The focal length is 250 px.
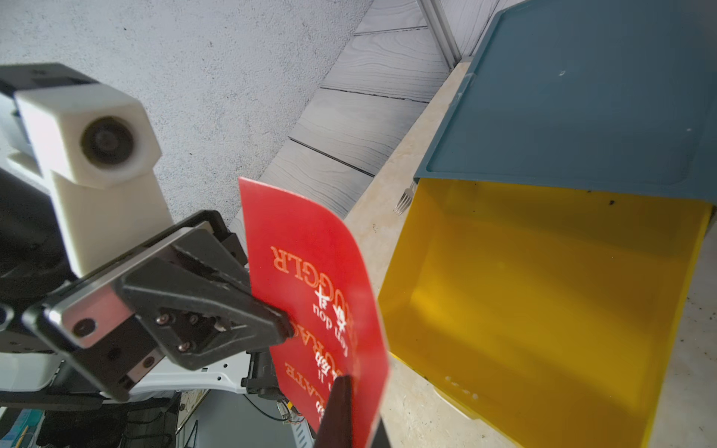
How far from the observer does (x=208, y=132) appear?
0.511m

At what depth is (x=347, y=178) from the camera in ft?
2.285

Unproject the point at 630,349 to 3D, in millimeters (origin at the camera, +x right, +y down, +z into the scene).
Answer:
(186, 69, 168)

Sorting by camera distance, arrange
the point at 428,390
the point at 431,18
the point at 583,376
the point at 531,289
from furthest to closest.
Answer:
the point at 431,18 > the point at 428,390 > the point at 531,289 > the point at 583,376

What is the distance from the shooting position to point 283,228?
0.300ft

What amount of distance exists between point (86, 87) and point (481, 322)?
11.24 inches

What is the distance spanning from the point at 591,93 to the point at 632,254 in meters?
0.111

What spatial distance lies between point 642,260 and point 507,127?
130 millimetres

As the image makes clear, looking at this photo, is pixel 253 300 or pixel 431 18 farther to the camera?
pixel 431 18

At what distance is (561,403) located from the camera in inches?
6.99

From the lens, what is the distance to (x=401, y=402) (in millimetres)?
390

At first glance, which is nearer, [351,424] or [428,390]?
[351,424]

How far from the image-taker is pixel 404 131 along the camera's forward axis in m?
0.726

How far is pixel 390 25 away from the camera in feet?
1.942

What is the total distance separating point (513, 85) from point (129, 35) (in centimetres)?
56.5

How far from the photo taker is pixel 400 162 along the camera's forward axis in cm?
62.4

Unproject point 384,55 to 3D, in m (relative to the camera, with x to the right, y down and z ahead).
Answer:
(0.075, -0.415, 0.615)
